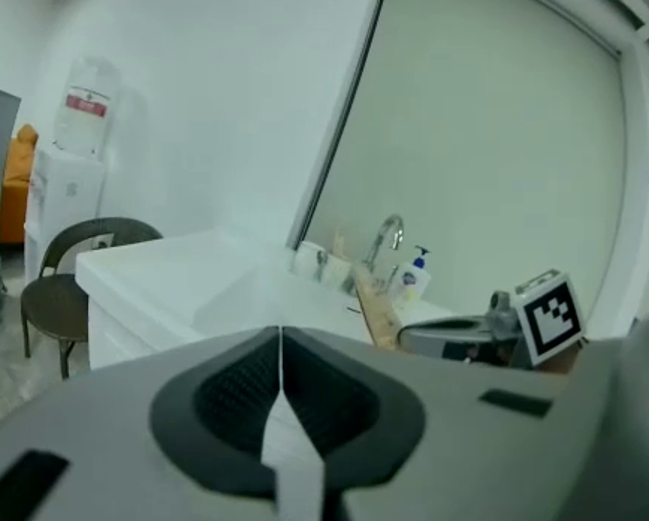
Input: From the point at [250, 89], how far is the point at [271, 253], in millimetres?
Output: 603mm
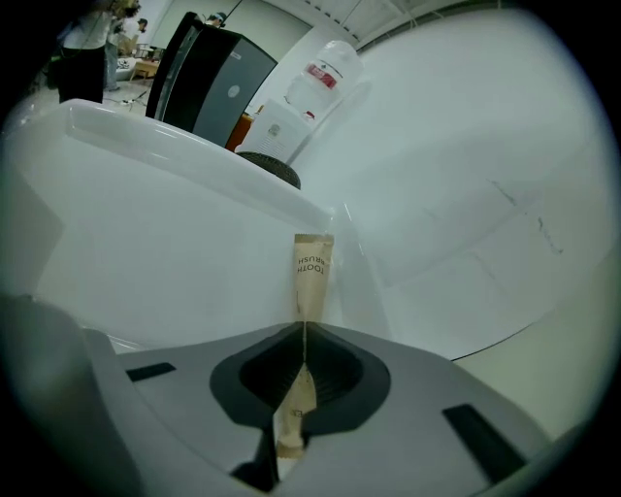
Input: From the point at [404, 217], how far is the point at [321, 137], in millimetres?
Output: 661mm
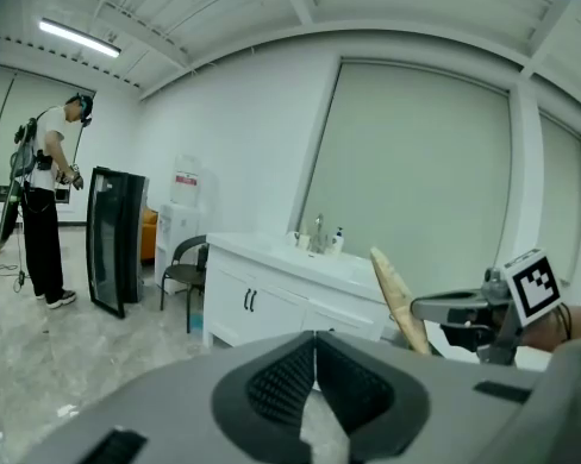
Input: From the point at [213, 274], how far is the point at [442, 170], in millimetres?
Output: 1683mm
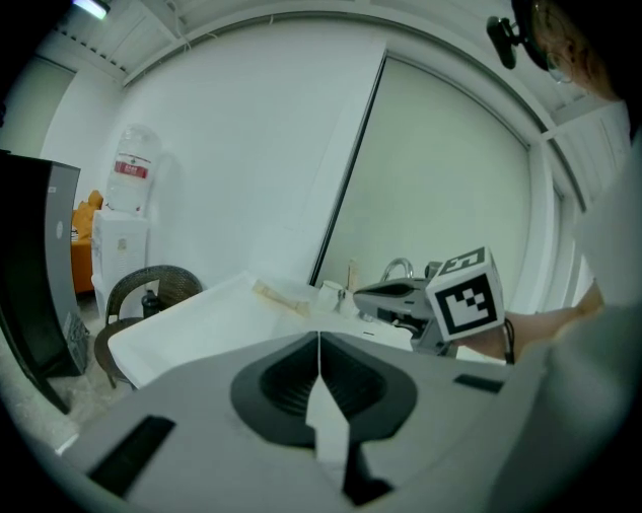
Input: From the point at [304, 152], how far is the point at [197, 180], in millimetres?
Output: 546mm
